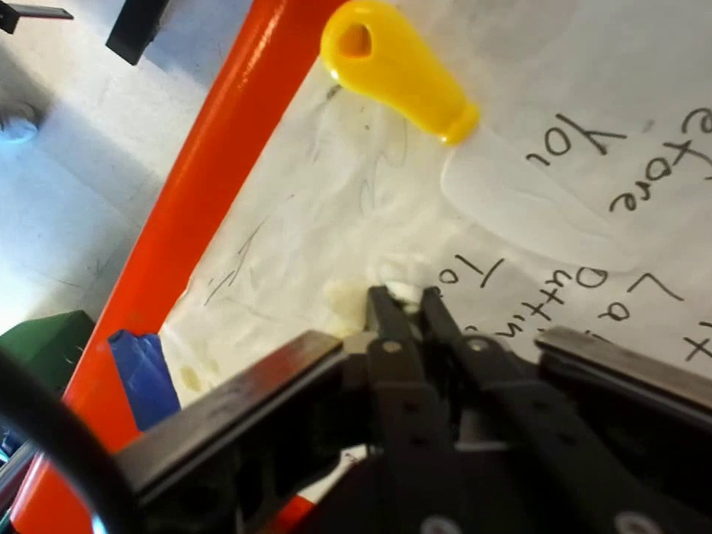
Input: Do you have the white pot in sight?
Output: No
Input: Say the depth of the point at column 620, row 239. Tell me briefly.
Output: 0.172 m, roughly.
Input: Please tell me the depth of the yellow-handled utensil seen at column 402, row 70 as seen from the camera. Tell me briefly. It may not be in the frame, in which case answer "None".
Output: 0.164 m or so.
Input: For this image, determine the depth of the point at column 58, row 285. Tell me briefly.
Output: 1.461 m from the camera.
